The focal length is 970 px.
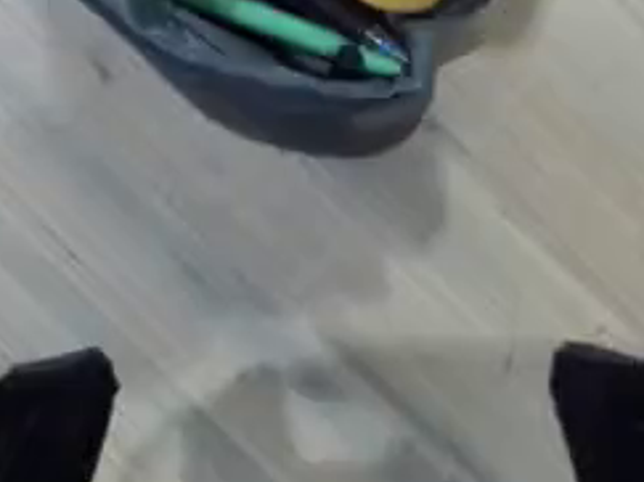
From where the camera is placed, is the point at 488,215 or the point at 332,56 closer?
the point at 332,56

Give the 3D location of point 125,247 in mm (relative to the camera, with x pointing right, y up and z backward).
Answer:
(-80, -3, -395)

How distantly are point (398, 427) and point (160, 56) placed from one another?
0.177 meters

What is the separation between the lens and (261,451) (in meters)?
0.391

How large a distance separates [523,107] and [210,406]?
17.5 centimetres

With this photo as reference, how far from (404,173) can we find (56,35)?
0.495ft

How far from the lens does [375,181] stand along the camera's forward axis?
394mm

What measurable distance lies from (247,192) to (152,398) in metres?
0.093

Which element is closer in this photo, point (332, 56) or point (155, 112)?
point (332, 56)

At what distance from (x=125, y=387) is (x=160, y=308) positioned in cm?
3.5

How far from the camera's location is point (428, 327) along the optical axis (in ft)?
1.284

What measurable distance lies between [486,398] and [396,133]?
0.369 ft

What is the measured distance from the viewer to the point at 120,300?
0.395 m

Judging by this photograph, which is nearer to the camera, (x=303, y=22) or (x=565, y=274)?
(x=303, y=22)

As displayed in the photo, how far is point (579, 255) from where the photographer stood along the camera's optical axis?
0.391 metres

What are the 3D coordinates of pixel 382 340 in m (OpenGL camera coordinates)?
(0.025, -0.041, -0.392)

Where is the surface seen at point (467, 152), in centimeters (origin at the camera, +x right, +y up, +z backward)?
(5.9, 3.5, -39.4)

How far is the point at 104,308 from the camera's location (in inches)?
15.53

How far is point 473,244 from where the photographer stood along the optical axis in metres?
0.392

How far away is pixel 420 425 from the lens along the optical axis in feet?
1.279

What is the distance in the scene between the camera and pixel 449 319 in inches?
15.41
